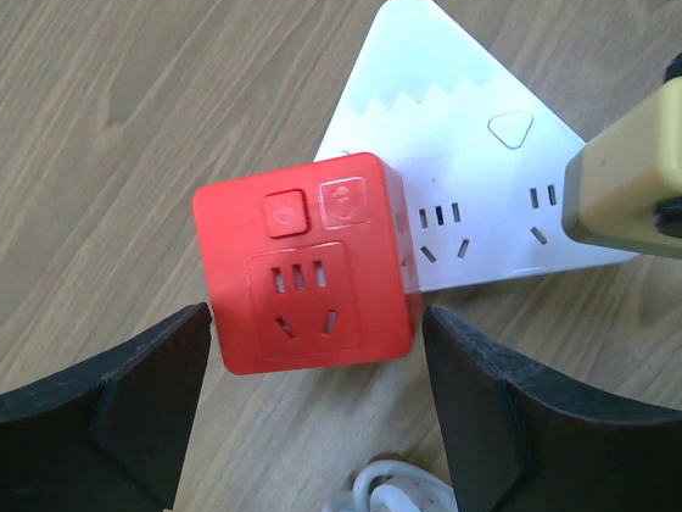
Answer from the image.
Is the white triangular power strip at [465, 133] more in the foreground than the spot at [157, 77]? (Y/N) Y
